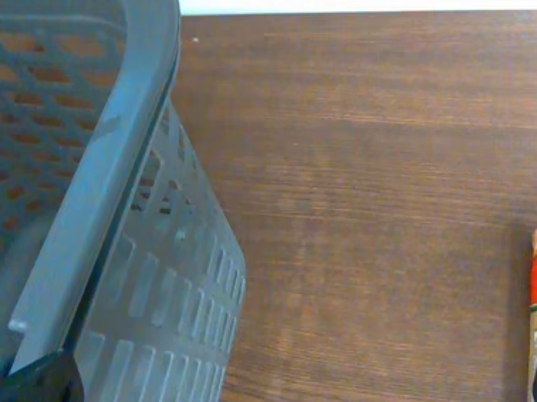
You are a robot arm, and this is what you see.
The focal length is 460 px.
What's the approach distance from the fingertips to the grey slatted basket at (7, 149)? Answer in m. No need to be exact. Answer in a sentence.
Projected onto the approach axis, the distance from the fingertips to the grey slatted basket at (7, 149) comes to 0.27 m.
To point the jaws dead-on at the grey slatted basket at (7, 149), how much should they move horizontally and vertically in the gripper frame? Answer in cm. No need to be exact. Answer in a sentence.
The sideways and vertical offset from the gripper's axis to the grey slatted basket at (7, 149) is 23 cm left and 4 cm down.
